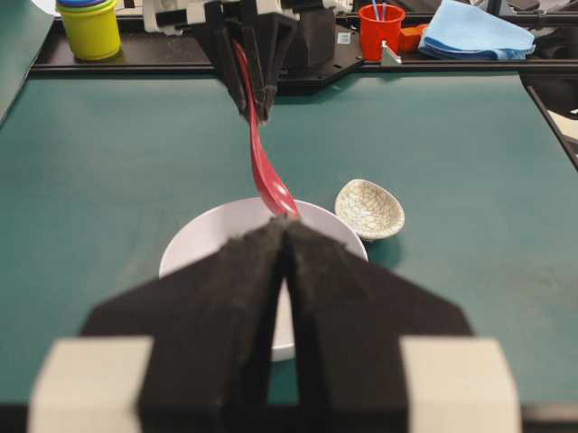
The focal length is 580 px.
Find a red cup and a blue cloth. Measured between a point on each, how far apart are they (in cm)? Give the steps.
Red cup: at (379, 30), depth ≈ 79.4 cm
Blue cloth: at (478, 34), depth ≈ 83.9 cm
Offset across the image ≈ 15.3 cm
Depth offset = 83.9 - 79.4 = 4.5 cm
Distance = √(offset across the image² + depth offset²) = √(15.3² + 4.5²) = 15.9 cm
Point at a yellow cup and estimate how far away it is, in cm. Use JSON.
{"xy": [88, 27], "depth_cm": 80.5}
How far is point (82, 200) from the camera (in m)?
0.584
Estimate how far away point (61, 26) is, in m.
0.933
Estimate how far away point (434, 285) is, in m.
0.487
